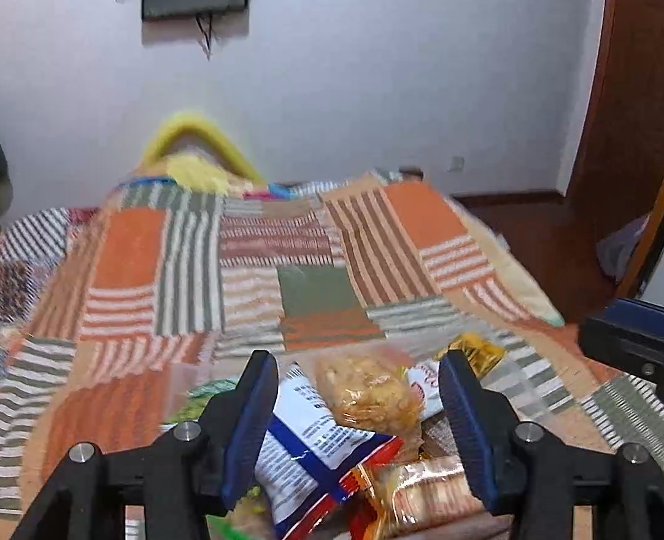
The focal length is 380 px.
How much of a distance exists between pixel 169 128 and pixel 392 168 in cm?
101.9

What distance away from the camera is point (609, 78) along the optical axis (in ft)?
4.810

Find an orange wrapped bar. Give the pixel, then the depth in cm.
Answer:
(421, 491), 16.2 cm

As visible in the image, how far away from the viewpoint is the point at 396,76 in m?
1.457

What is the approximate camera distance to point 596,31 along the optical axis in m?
1.431

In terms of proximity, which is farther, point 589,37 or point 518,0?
point 589,37

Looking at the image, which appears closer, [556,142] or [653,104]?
[653,104]

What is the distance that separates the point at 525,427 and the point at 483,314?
0.435 metres

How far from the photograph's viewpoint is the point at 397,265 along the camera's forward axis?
0.600 metres

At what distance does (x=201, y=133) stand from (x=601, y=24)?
2.191 metres

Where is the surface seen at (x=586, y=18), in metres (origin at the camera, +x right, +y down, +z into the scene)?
(1.425, -1.450, 1.427)

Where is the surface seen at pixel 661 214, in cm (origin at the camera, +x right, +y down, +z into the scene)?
(109.4, -18.1, 89.2)

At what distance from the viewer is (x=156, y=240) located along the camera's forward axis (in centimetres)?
59.3

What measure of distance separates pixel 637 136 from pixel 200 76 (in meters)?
2.091

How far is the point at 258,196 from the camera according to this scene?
31.31 inches

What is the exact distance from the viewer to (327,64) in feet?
4.451

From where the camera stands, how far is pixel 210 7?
1038mm

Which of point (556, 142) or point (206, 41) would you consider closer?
point (206, 41)
